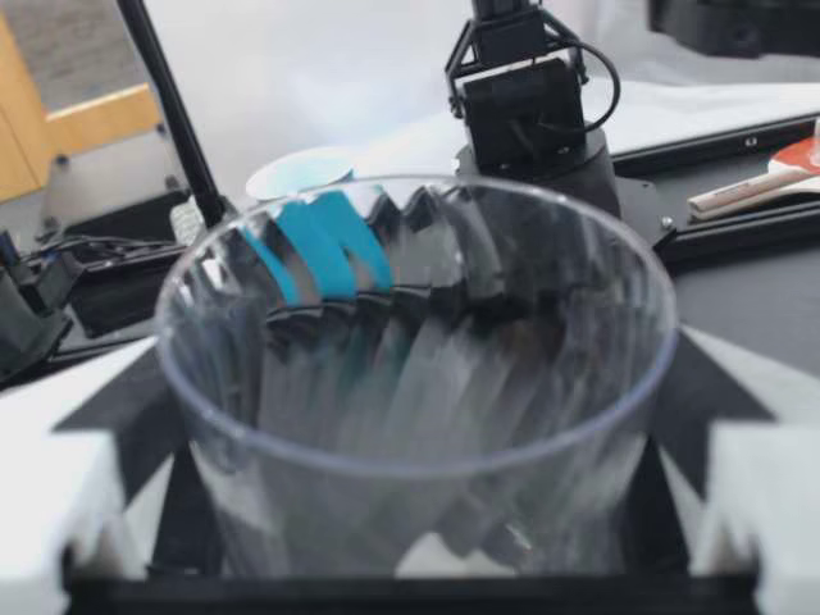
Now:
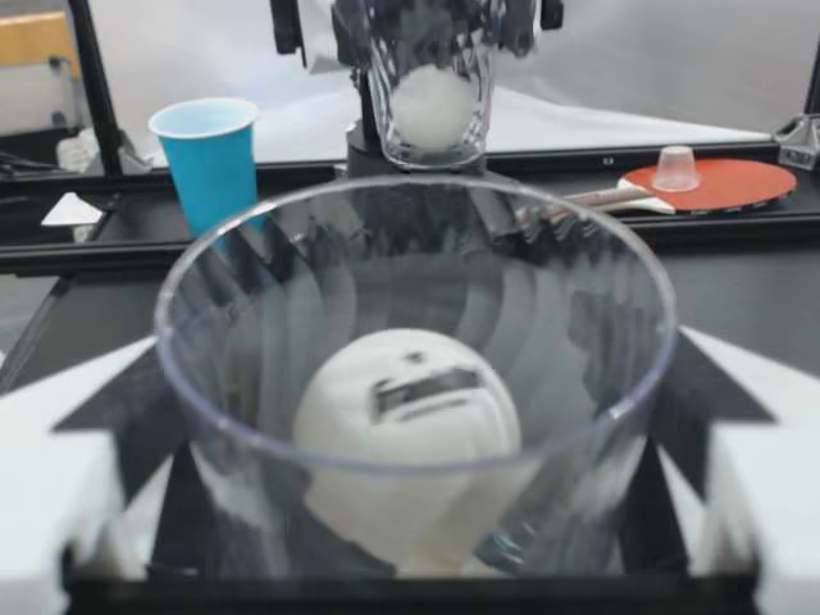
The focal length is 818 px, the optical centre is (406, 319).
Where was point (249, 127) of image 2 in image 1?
[348, 175]
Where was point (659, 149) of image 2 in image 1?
[812, 118]
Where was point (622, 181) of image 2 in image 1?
[772, 163]
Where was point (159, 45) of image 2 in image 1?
[248, 101]
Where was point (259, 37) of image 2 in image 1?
[348, 74]
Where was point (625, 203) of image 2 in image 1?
[782, 188]
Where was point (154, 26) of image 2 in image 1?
[240, 83]
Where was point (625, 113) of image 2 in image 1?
[761, 83]
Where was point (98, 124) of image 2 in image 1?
[198, 194]
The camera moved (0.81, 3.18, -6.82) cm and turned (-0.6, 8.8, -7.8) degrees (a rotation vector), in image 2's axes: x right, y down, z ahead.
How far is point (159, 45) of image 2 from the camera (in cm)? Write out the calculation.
Match in image 1: (248, 101)
Lens distortion: small
Corrected for the turn = (248, 101) rotated by (0.6, -8.8, 7.8) degrees = (146, 54)
Disparity in x = 146 - 159 = -13 px
Pixels from centre = 146 - 406 = -260 px
Depth = (focal length · move right - pixels from centre · move ahead) / disparity = (818 · 0.81 - (-260) · (-6.82)) / (-13) = (662.58 - 1773.2) / (-13) = -1110.62 / (-13) = 85.4 cm
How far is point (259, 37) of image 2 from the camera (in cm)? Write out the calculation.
Match in image 1: (348, 74)
Lens distortion: small
Corrected for the turn = (348, 74) rotated by (0.6, -8.8, 7.8) degrees = (255, 45)
Disparity in y = 45 - 37 = 8 px, too small to triangulate
Depth by eye ≈ 90.7 cm
